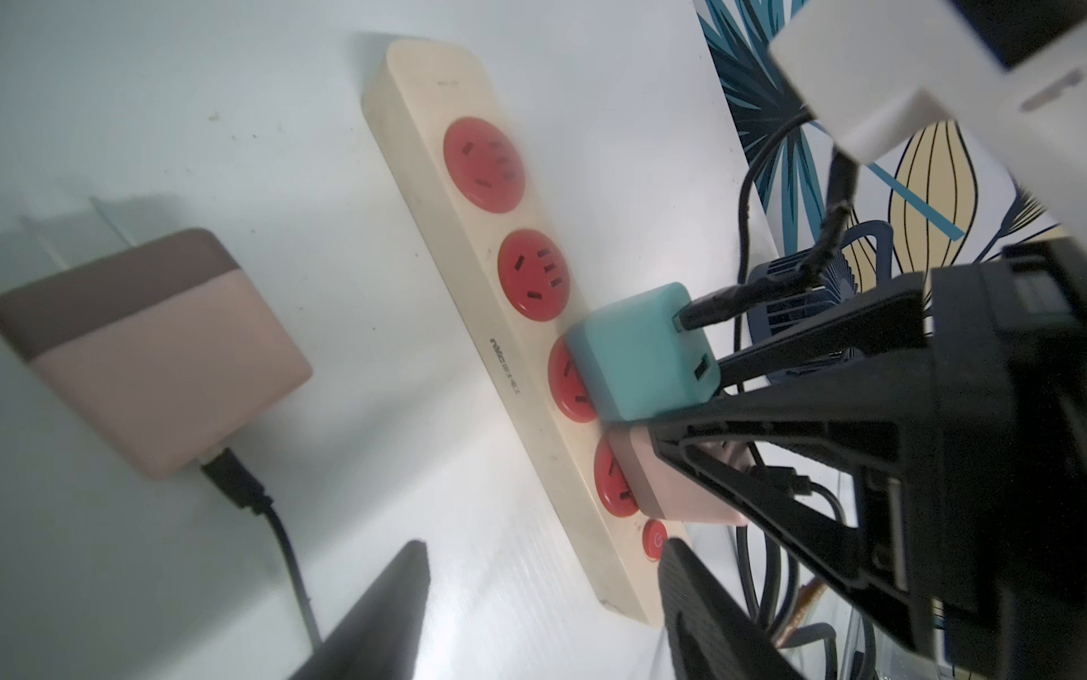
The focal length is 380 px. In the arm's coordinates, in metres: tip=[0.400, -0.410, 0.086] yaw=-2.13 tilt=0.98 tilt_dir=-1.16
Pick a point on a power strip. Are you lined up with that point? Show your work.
Power strip: at (505, 372)
Spot straight below the gripper: (432, 523)
Gap right in the image ≈ 0.020 m
Gap up in the image ≈ 0.054 m
Image right, in the arm's axes = (cos(yaw), sin(yaw)) = (cos(-2.13), sin(-2.13)) = (-0.531, -0.848)
Image up, in the arm's axes = (-sin(yaw), cos(yaw)) = (0.848, -0.531)
Move = gap right × image right + gap up × image up = 0.020 × (-0.531, -0.848) + 0.054 × (0.848, -0.531) = (0.035, -0.046) m
Goal = tip + move = (0.400, -0.410) + (0.035, -0.046) = (0.435, -0.456) m
Distance to move = √(0.035² + (-0.046)²) = 0.058 m
Lined up (within 0.02 m)? 0.058 ≥ 0.02, so no
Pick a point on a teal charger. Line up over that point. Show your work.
Teal charger: at (640, 353)
Spot straight below the gripper: (432, 523)
Gap right in the image ≈ 0.045 m
Gap up in the image ≈ 0.055 m
Image right, in the arm's axes = (cos(yaw), sin(yaw)) = (cos(-2.13), sin(-2.13)) = (-0.531, -0.848)
Image up, in the arm's axes = (-sin(yaw), cos(yaw)) = (0.848, -0.531)
Move = gap right × image right + gap up × image up = 0.045 × (-0.531, -0.848) + 0.055 × (0.848, -0.531) = (0.023, -0.067) m
Goal = tip + move = (0.400, -0.410) + (0.023, -0.067) = (0.423, -0.477) m
Distance to move = √(0.023² + (-0.067)²) = 0.071 m
Lined up before moving (within 0.02 m)? 0.071 ≥ 0.02, so no
